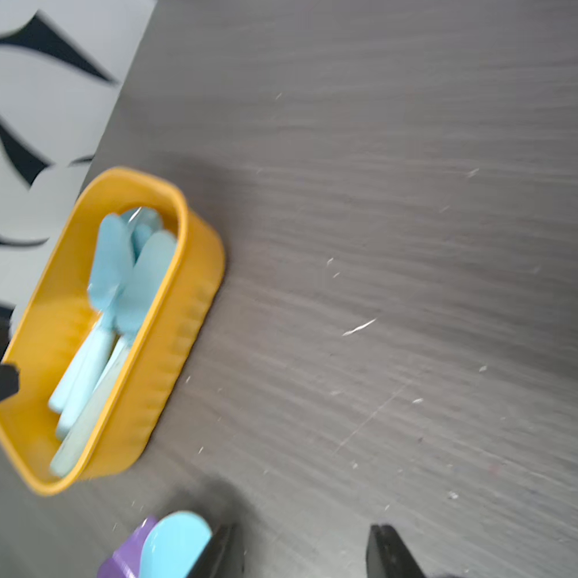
What's the sideways correction so the jaws line up with the yellow box at (57,321)? Answer in centimetres. Roughly is fine. Answer in a sentence.
That's 25 cm left.

How far should I advance the hand so its fingertips are level with the yellow box at (57,321)? Answer in centimetres. Roughly is fine. Answer in a sentence.
I'd say 27 cm.

